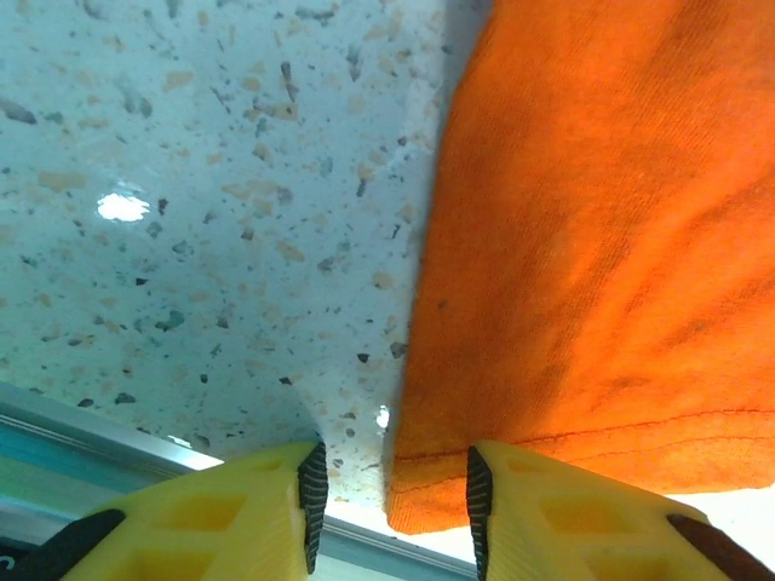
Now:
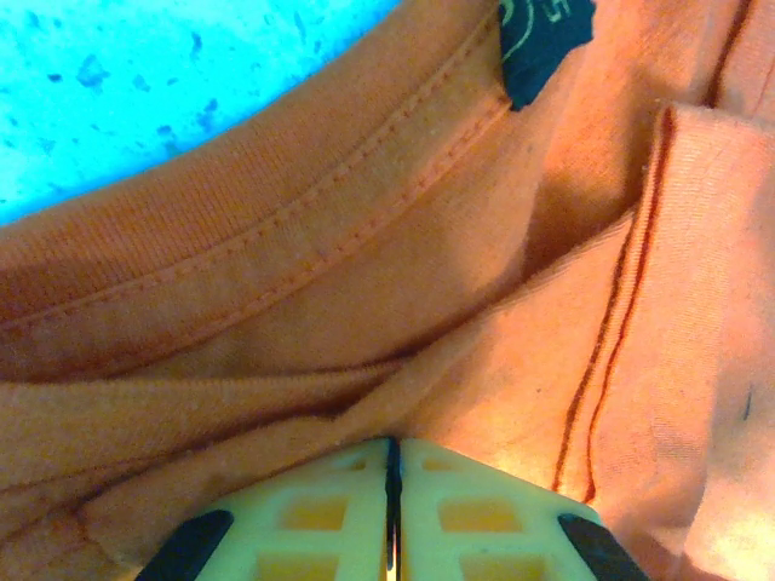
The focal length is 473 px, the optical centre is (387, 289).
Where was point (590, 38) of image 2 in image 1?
out of view
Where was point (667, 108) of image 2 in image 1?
out of view
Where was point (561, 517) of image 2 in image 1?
on the gripper
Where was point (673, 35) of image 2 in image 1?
out of view
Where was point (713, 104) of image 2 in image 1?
out of view
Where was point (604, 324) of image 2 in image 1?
out of view
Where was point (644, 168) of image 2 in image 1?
out of view
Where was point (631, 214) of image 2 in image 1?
out of view
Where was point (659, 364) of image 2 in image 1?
out of view
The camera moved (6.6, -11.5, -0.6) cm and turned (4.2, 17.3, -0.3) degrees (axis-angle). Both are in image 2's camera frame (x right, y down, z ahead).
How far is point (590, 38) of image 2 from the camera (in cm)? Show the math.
In image 1: out of view, so can't triangulate
Depth ~ 6.8 cm
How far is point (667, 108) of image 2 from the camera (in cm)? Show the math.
In image 1: out of view, so can't triangulate
Depth ~ 8.6 cm
